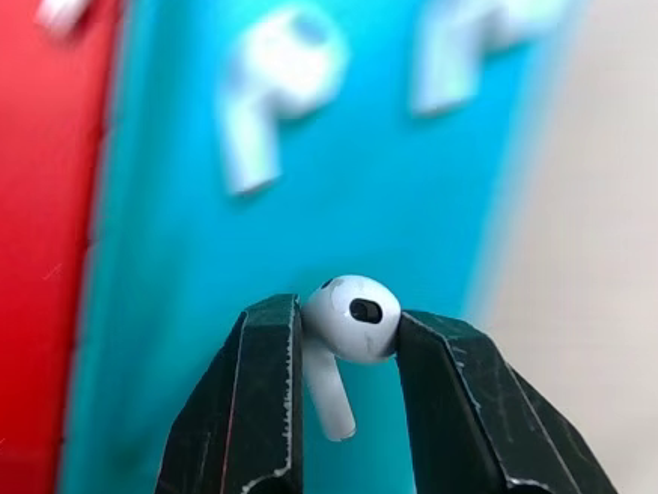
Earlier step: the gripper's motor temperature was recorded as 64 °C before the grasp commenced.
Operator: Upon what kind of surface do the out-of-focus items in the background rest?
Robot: A flat, bright blue surface
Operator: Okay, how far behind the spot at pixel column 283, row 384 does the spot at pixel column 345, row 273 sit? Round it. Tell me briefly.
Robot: by 4 centimetres
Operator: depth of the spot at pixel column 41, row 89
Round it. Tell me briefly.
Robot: Approximately 10 centimetres.
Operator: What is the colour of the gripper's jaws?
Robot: The gripper's jaws are black.
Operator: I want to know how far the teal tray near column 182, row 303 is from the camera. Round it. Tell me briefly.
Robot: 10 centimetres or so.
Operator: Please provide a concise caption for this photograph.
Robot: Robotic gripper holding a wireless earbud
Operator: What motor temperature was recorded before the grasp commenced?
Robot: 64 °C
